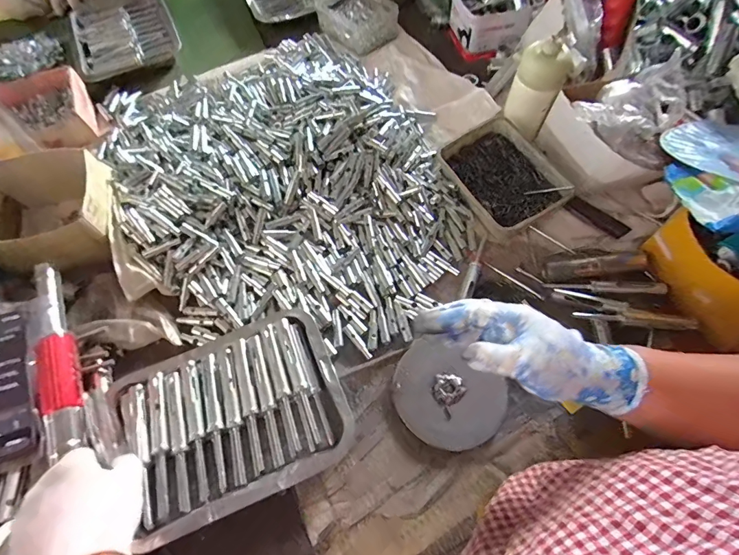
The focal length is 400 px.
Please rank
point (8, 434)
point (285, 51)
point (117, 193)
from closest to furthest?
point (8, 434) → point (117, 193) → point (285, 51)

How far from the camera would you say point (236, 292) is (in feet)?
1.711

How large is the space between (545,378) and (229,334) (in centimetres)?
36.0

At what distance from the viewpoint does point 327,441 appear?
43.2 centimetres

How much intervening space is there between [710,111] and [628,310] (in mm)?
365

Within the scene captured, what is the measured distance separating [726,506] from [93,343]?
612mm

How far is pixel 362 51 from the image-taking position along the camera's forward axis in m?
0.749

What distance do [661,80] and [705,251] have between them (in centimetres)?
27.7

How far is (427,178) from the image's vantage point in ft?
1.935

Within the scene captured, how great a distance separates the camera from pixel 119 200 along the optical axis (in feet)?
1.795

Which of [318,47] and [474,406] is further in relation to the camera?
[318,47]

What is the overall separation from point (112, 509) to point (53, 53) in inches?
34.82

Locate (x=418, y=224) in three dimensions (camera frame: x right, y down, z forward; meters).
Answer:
(0.070, -0.075, 0.565)

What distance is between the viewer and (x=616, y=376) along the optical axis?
306mm

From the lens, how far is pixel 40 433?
40.6 centimetres

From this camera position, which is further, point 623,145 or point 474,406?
point 623,145

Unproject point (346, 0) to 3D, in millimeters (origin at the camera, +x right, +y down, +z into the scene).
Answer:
(-47, -563, 804)

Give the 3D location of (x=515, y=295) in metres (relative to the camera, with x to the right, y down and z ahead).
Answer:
(0.192, 0.023, 0.522)

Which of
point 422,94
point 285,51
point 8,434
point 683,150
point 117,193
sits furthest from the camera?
point 285,51

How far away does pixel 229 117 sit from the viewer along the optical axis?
0.626m

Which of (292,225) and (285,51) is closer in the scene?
(292,225)

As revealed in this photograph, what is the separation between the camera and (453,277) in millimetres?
530

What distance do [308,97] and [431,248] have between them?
0.321 m
